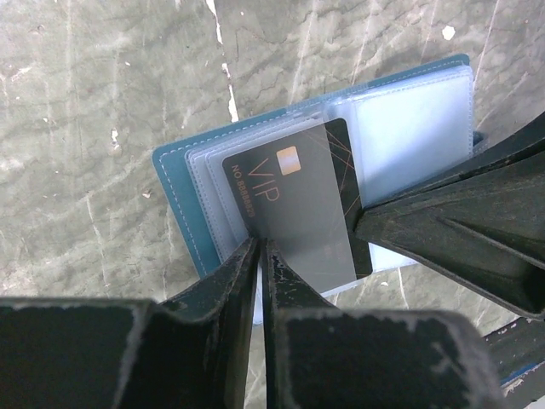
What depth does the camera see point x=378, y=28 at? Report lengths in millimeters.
Somewhere near 153 millimeters.
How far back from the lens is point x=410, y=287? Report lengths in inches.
Roughly 8.4 inches.
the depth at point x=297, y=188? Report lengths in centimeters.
It's roughly 14.3 centimeters from the lens.
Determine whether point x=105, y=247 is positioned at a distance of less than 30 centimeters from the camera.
yep
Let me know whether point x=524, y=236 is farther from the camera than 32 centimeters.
nope
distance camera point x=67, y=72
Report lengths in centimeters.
Approximately 11.6 centimeters.
